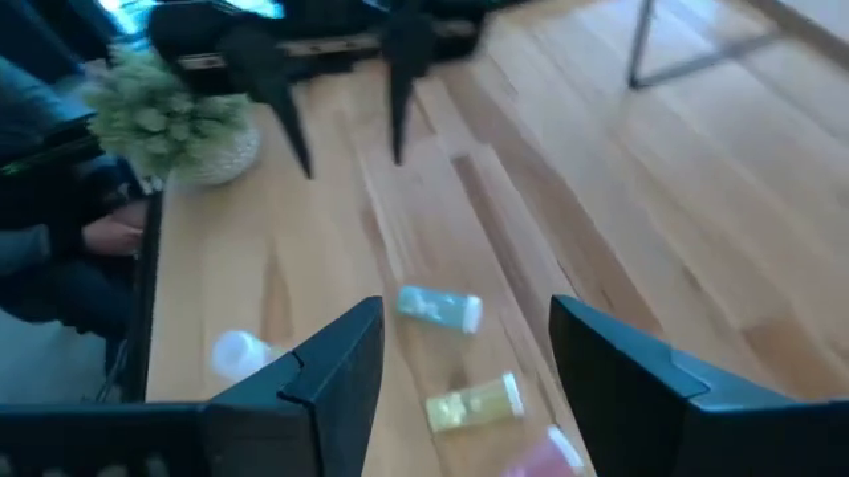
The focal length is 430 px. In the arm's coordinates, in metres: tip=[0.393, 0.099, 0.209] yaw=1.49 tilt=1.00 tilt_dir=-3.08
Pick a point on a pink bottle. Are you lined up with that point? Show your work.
Pink bottle: pixel (552, 459)
Spot straight below the gripper: (520, 456)
Offset right in the picture ≈ 0.020 m
Offset up in the picture ≈ -0.003 m
Picture right, in the arm's axes = (cos(yaw), sin(yaw)) = (cos(1.49), sin(1.49)) = (0.081, 0.997)
Picture up, in the arm's axes = (-sin(yaw), cos(yaw)) = (-0.997, 0.081)
Move = offset right × picture right + offset up × picture up = 0.020 × (0.081, 0.997) + (-0.003) × (-0.997, 0.081) = (0.005, 0.020) m
New position = tip + move = (0.393, 0.099) + (0.005, 0.020) = (0.398, 0.119) m
Length of the move = √(0.005² + 0.020²) = 0.021 m
Lined up (within 0.02 m)? 0.021 ≥ 0.02, so no
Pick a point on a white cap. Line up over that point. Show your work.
White cap: pixel (240, 351)
Spot straight below the gripper: (520, 456)
Offset right in the picture ≈ -0.178 m
Offset up in the picture ≈ 0.059 m
Picture right, in the arm's axes = (cos(yaw), sin(yaw)) = (cos(1.49), sin(1.49)) = (0.081, 0.997)
Picture up, in the arm's axes = (-sin(yaw), cos(yaw)) = (-0.997, 0.081)
Move = offset right × picture right + offset up × picture up = -0.178 × (0.081, 0.997) + 0.059 × (-0.997, 0.081) = (-0.073, -0.173) m
New position = tip + move = (0.393, 0.099) + (-0.073, -0.173) = (0.320, -0.074) m
Length of the move = √((-0.073)² + (-0.173)²) = 0.188 m
Lined up already (within 0.02 m)? 0.188 ≥ 0.02, so no
